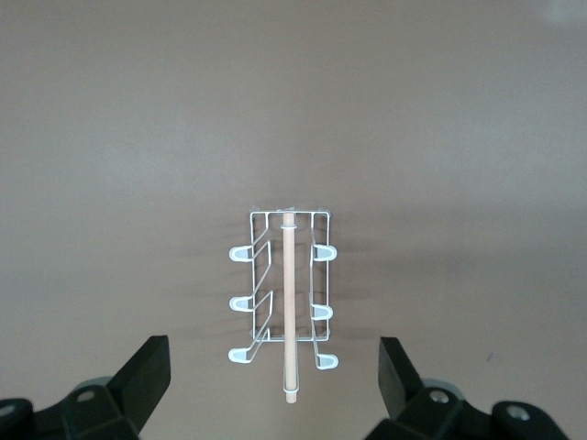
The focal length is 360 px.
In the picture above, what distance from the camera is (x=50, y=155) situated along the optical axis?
0.594m

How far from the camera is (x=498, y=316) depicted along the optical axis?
2.059ft

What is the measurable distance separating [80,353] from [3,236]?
0.801ft

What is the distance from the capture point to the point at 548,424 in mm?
91

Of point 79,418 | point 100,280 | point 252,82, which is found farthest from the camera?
point 100,280

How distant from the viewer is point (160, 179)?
60.0 centimetres

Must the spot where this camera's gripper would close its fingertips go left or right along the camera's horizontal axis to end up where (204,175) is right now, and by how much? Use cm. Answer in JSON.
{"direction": "left", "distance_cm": 14.4}

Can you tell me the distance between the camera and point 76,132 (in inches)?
23.22

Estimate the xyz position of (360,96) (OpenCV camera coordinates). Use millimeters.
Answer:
(106, -209, 583)

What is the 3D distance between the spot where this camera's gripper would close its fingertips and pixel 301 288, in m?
0.461

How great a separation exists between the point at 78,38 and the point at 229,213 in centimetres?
37.2

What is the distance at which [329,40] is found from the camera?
1.879 ft

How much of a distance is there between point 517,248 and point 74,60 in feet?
2.659

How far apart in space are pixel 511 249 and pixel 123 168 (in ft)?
2.232

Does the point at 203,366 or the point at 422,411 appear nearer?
the point at 422,411

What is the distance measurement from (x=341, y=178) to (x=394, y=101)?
153 mm

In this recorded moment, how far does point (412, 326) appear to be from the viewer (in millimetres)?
630

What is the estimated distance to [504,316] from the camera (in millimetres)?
628

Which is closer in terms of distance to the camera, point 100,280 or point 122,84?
point 122,84

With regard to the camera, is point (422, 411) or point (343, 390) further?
point (343, 390)

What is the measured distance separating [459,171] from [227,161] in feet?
1.279

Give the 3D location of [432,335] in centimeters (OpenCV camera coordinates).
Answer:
(24.3, 19.9, 63.2)

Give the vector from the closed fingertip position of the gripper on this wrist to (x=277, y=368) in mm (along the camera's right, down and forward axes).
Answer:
(-24, 198, 476)

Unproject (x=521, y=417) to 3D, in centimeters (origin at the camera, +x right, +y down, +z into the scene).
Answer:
(6.0, 5.2, 9.4)

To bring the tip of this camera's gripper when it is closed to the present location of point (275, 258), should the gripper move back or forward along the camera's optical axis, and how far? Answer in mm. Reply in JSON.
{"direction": "forward", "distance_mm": 450}

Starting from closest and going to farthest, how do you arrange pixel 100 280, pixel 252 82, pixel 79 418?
pixel 79 418 < pixel 252 82 < pixel 100 280

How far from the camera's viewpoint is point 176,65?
578 mm
